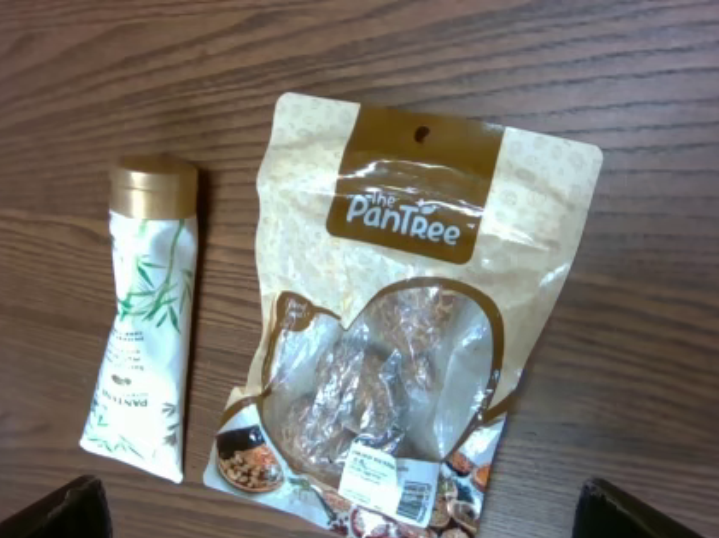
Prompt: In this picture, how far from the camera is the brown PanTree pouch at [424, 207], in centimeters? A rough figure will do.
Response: 26 centimeters

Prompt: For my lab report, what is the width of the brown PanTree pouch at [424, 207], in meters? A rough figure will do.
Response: 0.14 meters

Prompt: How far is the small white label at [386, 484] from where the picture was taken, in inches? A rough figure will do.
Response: 11 inches

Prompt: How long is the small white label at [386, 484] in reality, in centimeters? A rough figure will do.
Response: 5 centimeters

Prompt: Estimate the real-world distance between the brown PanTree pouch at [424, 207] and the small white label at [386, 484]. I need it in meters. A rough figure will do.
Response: 0.14 meters

